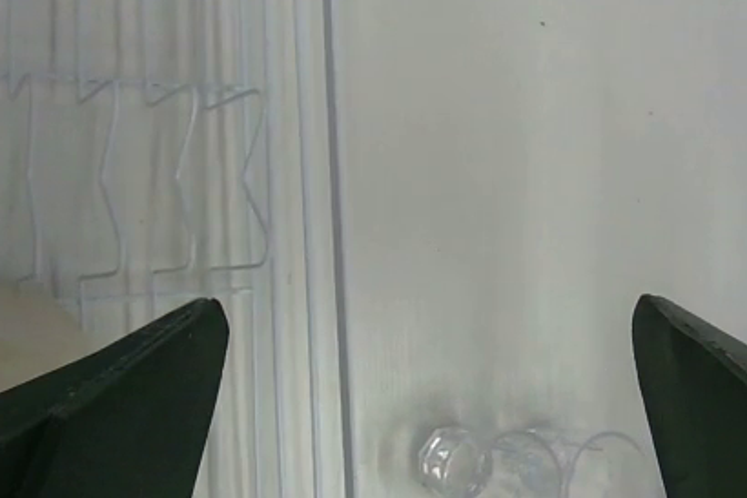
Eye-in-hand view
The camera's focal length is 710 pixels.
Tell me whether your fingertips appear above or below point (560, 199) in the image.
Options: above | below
below
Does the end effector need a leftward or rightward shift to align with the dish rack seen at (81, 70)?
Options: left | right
left
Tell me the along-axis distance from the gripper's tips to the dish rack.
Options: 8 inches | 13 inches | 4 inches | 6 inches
8 inches
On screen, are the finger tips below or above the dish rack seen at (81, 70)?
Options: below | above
below
